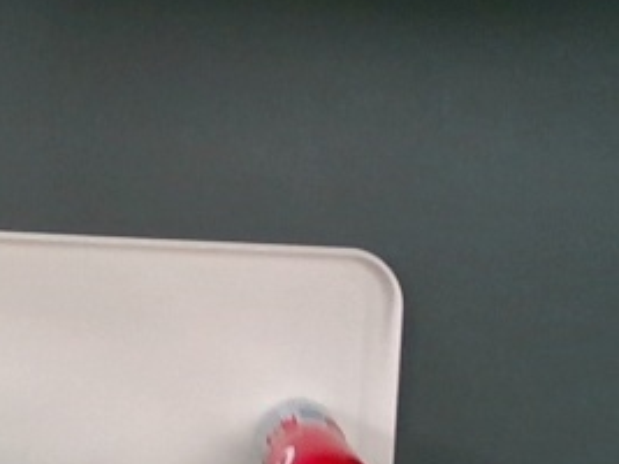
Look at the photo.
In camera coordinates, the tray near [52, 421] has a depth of 20.8 inches.
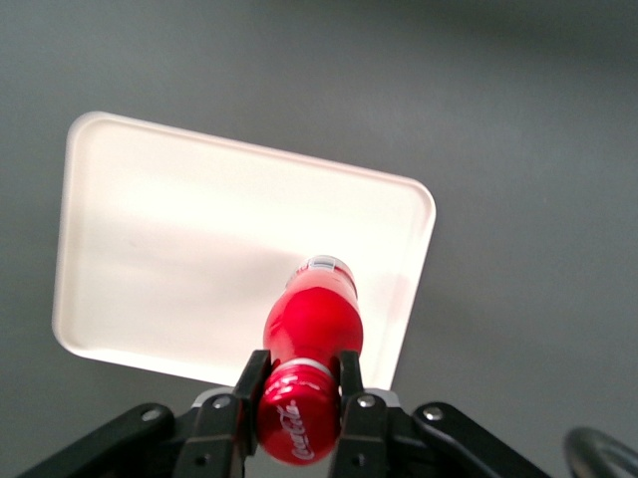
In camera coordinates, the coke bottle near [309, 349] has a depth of 5.7 inches.
